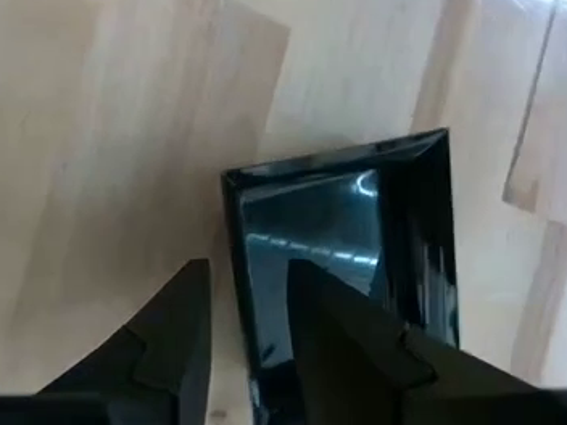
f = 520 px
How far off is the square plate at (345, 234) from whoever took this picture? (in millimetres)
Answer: Estimated at 136 millimetres.
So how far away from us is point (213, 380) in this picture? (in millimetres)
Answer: It's roughly 126 millimetres from the lens.
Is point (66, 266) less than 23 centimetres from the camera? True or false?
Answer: true
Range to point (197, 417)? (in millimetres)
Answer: It's about 78 millimetres away.
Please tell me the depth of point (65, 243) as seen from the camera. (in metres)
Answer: 0.103 metres, roughly.
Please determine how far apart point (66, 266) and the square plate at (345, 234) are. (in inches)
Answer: It comes to 2.7 inches.
